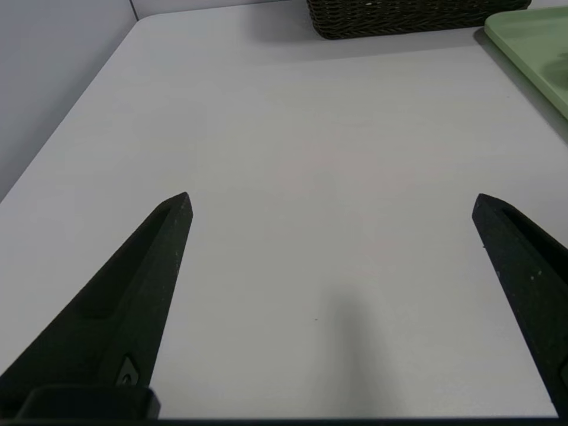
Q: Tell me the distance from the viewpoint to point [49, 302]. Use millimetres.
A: 219 mm.
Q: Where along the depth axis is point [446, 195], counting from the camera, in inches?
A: 9.4 in.
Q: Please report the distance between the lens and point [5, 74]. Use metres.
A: 0.332 m.
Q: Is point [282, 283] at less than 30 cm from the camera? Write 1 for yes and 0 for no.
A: 1
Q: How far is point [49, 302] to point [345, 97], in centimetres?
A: 27.0 cm.
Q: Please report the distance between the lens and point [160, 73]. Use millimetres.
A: 419 mm.
